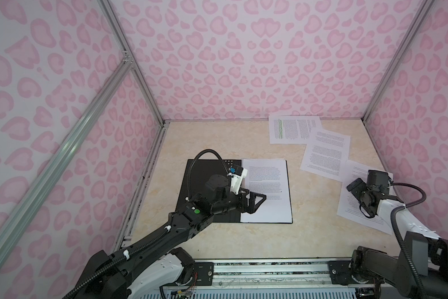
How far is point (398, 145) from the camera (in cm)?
101.6
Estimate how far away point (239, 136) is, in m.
1.168
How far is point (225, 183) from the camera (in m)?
0.626
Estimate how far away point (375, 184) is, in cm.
70.5
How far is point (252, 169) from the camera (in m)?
1.021
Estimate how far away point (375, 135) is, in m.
1.199
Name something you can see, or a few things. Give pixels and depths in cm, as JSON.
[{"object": "far right paper sheet", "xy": [324, 147], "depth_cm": 111.0}, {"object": "green highlighted paper sheet", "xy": [283, 130], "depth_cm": 119.0}]
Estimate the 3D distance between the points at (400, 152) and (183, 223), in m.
0.993
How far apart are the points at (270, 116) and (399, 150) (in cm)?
66.2
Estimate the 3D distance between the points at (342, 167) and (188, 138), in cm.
80.3
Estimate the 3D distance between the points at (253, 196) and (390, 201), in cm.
39.3
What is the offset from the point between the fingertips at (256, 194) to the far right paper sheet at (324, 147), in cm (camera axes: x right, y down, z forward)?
36.0, -15.8, 33.2
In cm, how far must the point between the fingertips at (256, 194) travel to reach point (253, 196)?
10.1
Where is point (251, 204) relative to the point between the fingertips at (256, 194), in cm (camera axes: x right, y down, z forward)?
-1.7, 0.4, -10.3
